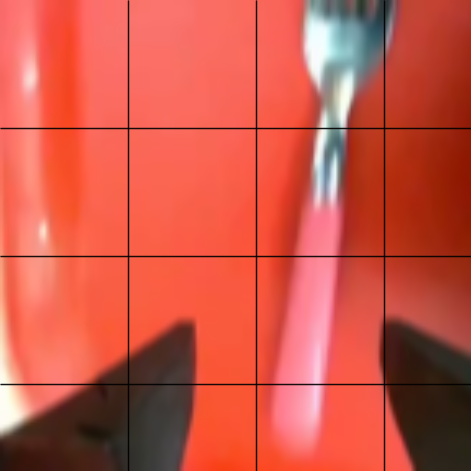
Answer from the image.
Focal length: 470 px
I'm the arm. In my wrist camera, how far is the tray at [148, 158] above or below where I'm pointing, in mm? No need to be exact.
Up: 31 mm
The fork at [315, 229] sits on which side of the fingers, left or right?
Right
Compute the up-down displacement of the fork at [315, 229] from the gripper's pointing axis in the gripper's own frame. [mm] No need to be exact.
Up: 9 mm
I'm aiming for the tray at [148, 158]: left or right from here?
Left
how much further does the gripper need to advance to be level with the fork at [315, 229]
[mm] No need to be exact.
58 mm
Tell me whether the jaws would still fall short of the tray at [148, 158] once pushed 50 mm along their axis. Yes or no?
Yes
